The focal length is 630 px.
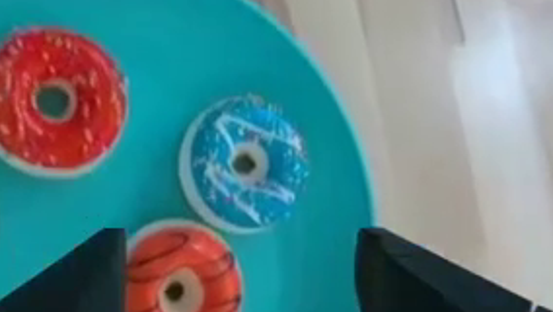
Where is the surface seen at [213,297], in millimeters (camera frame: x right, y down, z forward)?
(-22, 47, 212)

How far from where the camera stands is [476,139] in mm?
314

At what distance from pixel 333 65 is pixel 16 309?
0.221 m

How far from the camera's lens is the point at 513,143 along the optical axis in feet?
1.066

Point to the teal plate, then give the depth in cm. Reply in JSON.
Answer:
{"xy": [296, 61], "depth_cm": 23.8}

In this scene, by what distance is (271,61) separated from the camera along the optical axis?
0.238 m

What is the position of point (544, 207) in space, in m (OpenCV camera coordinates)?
(0.131, 0.026, 0.333)

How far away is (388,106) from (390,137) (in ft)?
0.046

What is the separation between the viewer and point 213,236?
0.218 m

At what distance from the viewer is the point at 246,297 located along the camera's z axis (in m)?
0.241

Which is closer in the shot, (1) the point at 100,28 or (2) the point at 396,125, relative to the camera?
(1) the point at 100,28

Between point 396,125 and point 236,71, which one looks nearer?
point 236,71

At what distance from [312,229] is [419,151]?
0.079m

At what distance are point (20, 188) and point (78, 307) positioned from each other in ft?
0.476

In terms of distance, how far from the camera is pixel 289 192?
0.232 metres

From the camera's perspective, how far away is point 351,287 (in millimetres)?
242

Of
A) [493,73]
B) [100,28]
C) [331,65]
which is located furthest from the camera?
[493,73]

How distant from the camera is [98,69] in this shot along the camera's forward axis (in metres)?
0.206
